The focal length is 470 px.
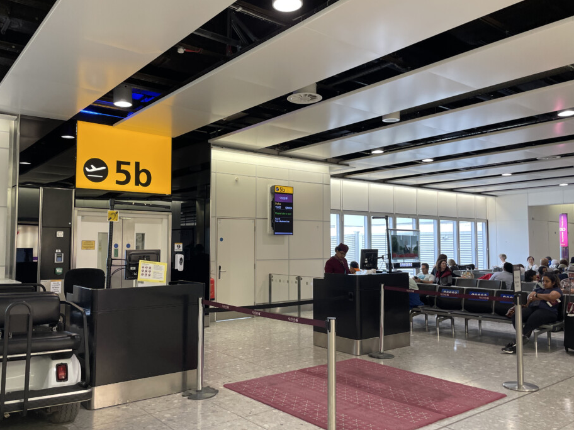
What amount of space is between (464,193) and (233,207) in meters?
11.9

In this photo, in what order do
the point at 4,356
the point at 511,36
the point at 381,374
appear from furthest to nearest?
1. the point at 381,374
2. the point at 511,36
3. the point at 4,356

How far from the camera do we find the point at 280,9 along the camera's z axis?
407 centimetres

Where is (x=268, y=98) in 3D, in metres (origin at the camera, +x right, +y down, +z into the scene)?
(-0.26, -1.66, 6.62)

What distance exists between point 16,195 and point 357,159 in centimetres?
755

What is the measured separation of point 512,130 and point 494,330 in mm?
3708

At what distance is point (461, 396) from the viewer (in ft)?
15.8

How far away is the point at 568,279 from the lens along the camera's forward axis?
7.69 meters

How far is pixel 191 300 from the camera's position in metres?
5.10

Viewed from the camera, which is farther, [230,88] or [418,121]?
[418,121]

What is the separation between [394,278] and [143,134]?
5072 millimetres

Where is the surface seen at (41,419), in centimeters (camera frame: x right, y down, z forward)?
(-218, 182, 410)

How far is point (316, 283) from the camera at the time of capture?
24.1 ft

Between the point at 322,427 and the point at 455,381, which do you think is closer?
the point at 322,427

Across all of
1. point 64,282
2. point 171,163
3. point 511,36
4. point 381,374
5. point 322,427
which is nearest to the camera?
point 322,427

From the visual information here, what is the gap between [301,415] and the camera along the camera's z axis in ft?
14.0

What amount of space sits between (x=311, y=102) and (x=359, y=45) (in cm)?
220

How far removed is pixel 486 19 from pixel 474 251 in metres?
15.7

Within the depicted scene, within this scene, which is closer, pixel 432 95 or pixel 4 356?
pixel 4 356

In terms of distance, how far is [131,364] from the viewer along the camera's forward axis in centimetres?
462

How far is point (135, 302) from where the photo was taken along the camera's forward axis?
185 inches

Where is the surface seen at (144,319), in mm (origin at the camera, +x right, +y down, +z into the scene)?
(-1452, 1067, 4726)

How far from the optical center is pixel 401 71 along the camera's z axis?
21.3ft
